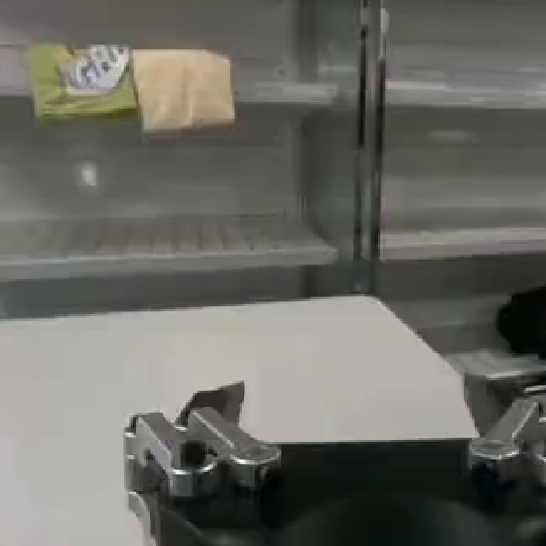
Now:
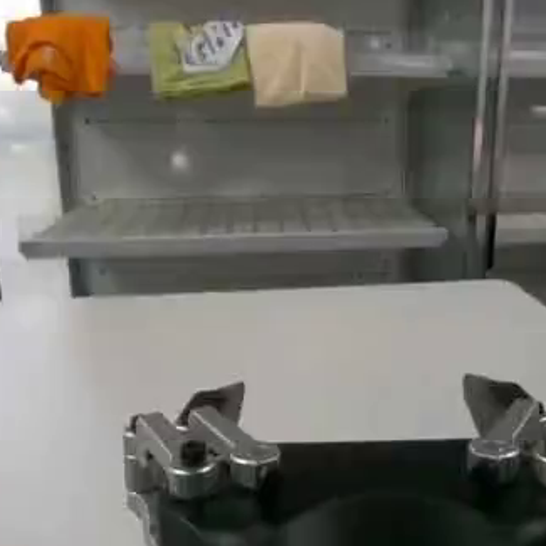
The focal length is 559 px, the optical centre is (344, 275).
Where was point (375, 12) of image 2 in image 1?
[267, 40]
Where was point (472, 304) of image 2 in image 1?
[339, 320]
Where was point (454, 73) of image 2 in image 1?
[340, 101]
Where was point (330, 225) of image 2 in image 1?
[224, 246]
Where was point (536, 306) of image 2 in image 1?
[397, 319]
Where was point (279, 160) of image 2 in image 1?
[175, 182]
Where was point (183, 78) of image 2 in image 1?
[67, 101]
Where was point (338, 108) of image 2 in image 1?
[228, 133]
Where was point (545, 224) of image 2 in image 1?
[429, 241]
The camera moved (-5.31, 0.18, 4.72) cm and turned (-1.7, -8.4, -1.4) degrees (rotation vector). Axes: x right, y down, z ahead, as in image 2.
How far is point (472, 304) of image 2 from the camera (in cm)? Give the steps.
Match in image 1: (339, 320)
Lens distortion: small
Corrected for the turn = (339, 320) rotated by (1.7, 8.4, 1.4) degrees = (420, 305)
Shift in x = 420 - 472 = -52 px
Pixels from centre = 420 - 344 = 76 px
Depth = (focal length * move right - pixels from centre * move ahead) / shift = (559 * (-5.31) - 76 * 4.72) / (-52) = (-2968.29 - 358.72) / (-52) = -3327.01 / (-52) = 64.0 cm
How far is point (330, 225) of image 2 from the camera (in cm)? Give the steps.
Match in image 1: (224, 246)
Lens distortion: small
Corrected for the turn = (224, 246) rotated by (1.7, 8.4, 1.4) degrees = (308, 228)
Shift in x = 308 - 330 = -22 px
Pixels from centre = 308 - 344 = -36 px
Depth = (focal length * move right - pixels from centre * move ahead) / shift = (559 * (-5.31) - (-36) * 4.72) / (-22) = (-2968.29 - (-169.92)) / (-22) = -2798.37 / (-22) = 127.2 cm
